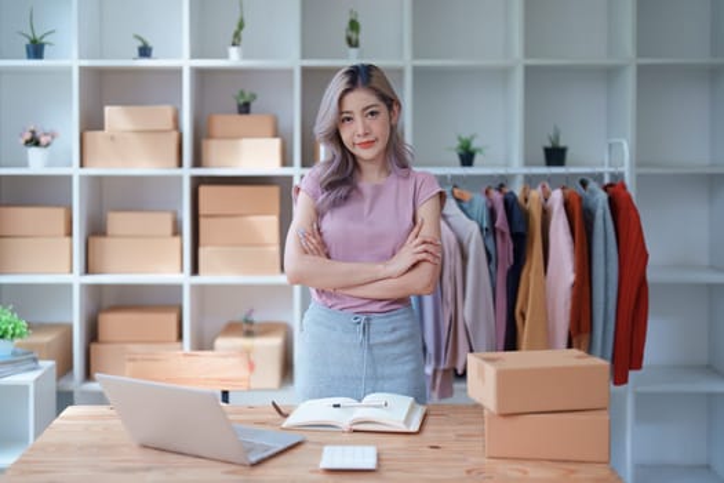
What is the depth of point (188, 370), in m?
2.82
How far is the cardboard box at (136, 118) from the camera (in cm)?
426.6
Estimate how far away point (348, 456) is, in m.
1.97
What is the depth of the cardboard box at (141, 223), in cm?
433.2
